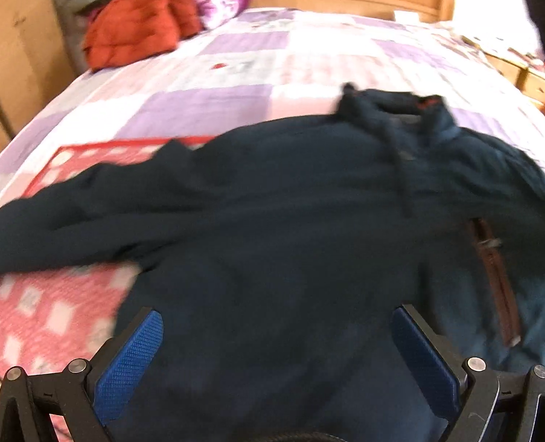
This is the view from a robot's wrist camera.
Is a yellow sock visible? no
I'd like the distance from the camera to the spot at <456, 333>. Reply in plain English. The range from the camera to the spot at <456, 333> is 16.4 cm.
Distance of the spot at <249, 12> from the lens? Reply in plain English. The z-distance from the camera to the spot at <249, 12> is 120.6 cm.
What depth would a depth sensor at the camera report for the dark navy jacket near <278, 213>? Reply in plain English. The distance between the lens and the dark navy jacket near <278, 213> is 26.1 cm.
